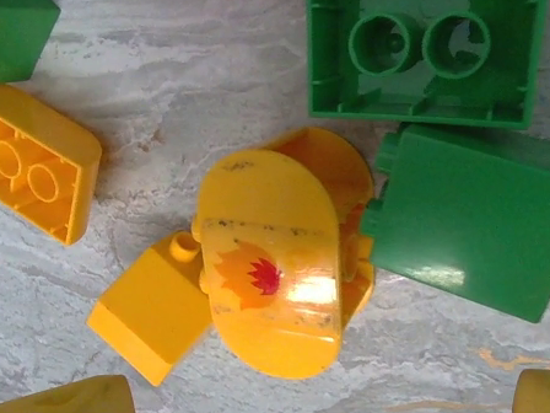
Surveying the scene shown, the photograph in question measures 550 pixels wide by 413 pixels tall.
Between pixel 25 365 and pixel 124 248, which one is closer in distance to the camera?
pixel 124 248

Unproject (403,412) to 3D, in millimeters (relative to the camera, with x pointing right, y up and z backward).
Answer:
(43, -69, -155)

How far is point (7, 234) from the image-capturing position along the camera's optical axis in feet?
0.707

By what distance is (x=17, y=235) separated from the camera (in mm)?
212

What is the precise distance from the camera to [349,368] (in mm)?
159

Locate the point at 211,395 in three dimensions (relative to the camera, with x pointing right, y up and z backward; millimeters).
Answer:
(-25, -75, -193)

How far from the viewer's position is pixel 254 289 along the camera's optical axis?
4.86 inches

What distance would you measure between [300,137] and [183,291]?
63 mm

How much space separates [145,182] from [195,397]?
0.299 ft

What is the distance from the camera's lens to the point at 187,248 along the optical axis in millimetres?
159

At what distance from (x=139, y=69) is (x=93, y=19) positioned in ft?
0.071

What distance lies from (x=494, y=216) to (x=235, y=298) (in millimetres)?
68

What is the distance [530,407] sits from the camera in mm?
83

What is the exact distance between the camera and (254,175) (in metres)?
0.113

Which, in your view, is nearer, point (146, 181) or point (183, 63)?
point (183, 63)

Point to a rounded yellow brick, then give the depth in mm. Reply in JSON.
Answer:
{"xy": [276, 269], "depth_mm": 118}

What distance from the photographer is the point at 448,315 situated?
0.448ft

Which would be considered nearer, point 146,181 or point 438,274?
point 438,274
